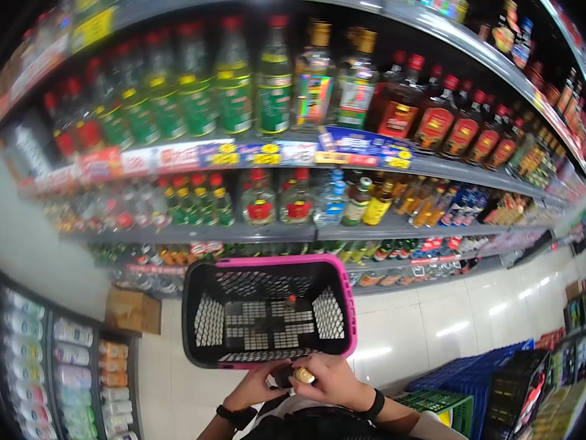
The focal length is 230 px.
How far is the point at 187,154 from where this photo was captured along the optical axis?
423 millimetres

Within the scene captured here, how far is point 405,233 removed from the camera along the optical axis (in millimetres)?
812

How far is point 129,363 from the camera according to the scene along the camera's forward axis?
0.88 metres

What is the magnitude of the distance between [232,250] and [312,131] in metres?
0.66

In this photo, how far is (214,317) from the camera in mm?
878

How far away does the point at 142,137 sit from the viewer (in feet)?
1.25

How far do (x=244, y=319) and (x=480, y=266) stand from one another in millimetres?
1827

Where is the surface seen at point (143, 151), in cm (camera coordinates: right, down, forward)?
(-32.7, -15.2, 40.0)

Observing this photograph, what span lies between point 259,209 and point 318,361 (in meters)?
0.45

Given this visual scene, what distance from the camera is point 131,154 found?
1.291 feet

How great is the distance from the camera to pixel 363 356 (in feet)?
4.20

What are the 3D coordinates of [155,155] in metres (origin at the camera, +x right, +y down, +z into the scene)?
(-0.294, -0.140, 0.406)

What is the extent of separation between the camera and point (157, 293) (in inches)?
43.17

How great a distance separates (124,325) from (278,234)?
40.94 inches

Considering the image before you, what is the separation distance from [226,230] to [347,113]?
51.7 centimetres

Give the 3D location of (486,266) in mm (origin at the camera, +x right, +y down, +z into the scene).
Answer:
(1619, 376, 1329)

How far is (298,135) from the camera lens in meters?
0.49

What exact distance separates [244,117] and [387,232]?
2.131 feet
